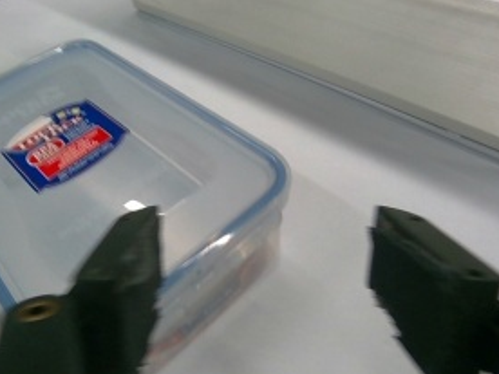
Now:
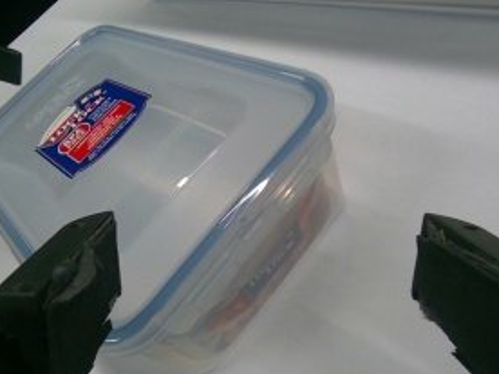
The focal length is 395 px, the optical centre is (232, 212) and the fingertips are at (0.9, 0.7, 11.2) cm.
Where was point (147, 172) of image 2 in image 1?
[117, 206]
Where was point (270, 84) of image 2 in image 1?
[240, 150]
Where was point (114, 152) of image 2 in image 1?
[86, 178]
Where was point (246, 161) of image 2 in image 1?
[213, 216]
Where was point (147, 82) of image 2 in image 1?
[127, 115]
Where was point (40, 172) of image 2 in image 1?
[4, 178]
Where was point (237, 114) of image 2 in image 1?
[209, 170]
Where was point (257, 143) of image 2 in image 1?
[223, 202]
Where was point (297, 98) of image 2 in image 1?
[261, 171]
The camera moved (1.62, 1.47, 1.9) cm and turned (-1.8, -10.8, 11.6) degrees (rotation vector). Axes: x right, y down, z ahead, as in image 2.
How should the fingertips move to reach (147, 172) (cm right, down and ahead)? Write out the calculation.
In image 1: (117, 206)
Lens distortion: small
Corrected for the turn = (117, 206) rotated by (1.8, 10.8, -11.6) degrees = (194, 209)
Shift in x = 194 - 147 = 47 px
Pixels from centre = 194 - 232 = -38 px
Depth = (focal length * move right - pixels from centre * move ahead) / shift = (395 * 1.62 - (-38) * 1.9) / 47 = (639.9 - (-72.2)) / 47 = 712.1 / 47 = 15.2 cm
Right of the camera = (x - centre x) * depth / focal length = (147 - 232) * 15.2 / 395 = -3.3 cm
Down from the camera = (y - centre y) * depth / focal length = (172 - 212) * 15.2 / 395 = -1.5 cm
From the fingertips = (right, down, depth) - fingertips = (-3.3, -1.5, 15.2) - (0.9, 0.7, 11.2) = (-4.2, -2.2, 4.0) cm
Between the fingers? no
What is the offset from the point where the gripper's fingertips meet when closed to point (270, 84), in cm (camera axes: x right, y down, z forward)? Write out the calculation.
In image 1: (240, 150)
Lens distortion: small
Corrected for the turn = (240, 150) rotated by (1.8, 10.8, -11.6) degrees = (301, 128)
Shift in y = 128 - 84 = 44 px
Pixels from centre = 128 - 212 = -84 px
Depth = (focal length * move down - pixels from centre * move ahead) / shift = (395 * 1.47 - (-84) * 1.9) / 44 = (580.65 - (-159.6)) / 44 = 740.25 / 44 = 16.8 cm
Right of the camera = (x - centre x) * depth / focal length = (270 - 232) * 16.8 / 395 = 1.6 cm
Down from the camera = (y - centre y) * depth / focal length = (84 - 212) * 16.8 / 395 = -5.4 cm
From the fingertips = (right, down, depth) - fingertips = (1.6, -5.4, 16.8) - (0.9, 0.7, 11.2) = (0.7, -6.1, 5.6) cm
Between the fingers? no
